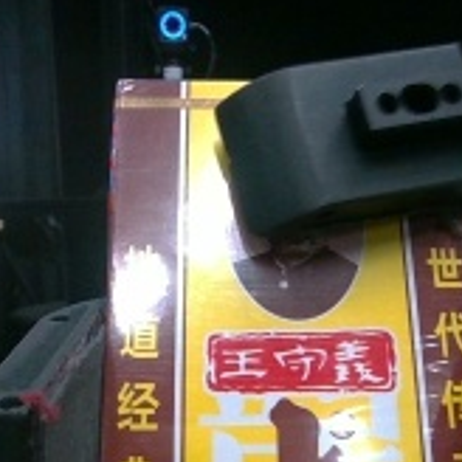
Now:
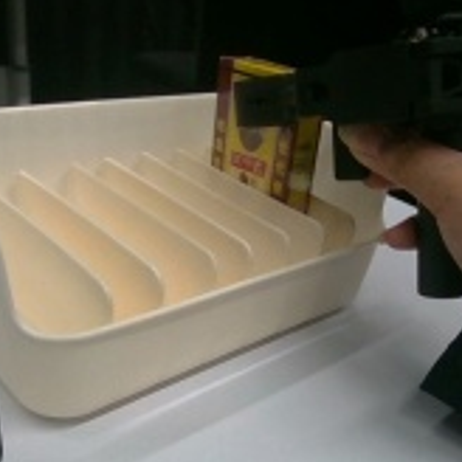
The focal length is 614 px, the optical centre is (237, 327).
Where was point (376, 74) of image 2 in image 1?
moved
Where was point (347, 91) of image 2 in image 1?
moved
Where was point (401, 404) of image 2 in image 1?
out of view
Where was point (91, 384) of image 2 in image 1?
out of view
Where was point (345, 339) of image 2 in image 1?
out of view
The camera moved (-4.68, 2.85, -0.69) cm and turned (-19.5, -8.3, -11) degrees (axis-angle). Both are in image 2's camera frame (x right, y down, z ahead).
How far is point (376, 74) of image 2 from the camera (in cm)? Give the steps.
Match in image 1: it moved, so can't triangulate
Depth by eye: about 24.1 cm
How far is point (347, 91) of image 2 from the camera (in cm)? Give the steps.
Match in image 1: it moved, so can't triangulate
Depth by eye: about 25.0 cm
